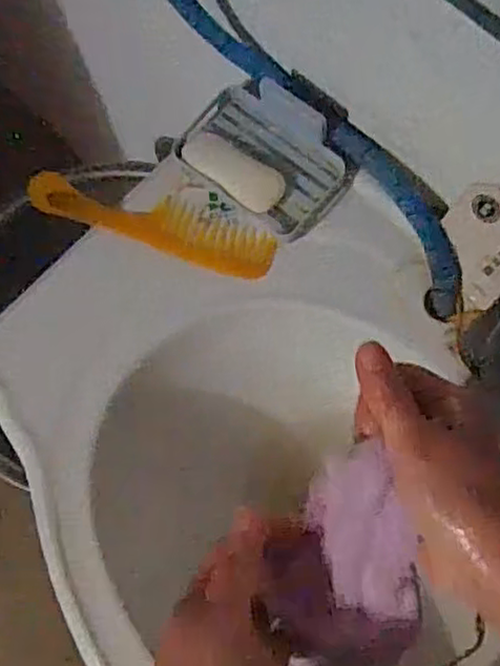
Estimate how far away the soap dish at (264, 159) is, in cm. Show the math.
Endpoints: (209, 103), (336, 202)
Real size ≈ 13.2 cm
Apparent size = √((336 - 209)² + (202 - 103)²) = 161 px
Focal length ≈ 700 px
Distance from the camera = focal length · real size / apparent size = 700 · 13.2 / 161 = 57.4 cm
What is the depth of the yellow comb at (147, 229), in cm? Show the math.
Endpoints: (30, 179), (272, 263)
Real size ≈ 20.9 cm
Apparent size = √((272 - 30)² + (263 - 179)²) = 256 px
Distance from the camera = focal length · real size / apparent size = 700 · 20.9 / 256 = 57.1 cm
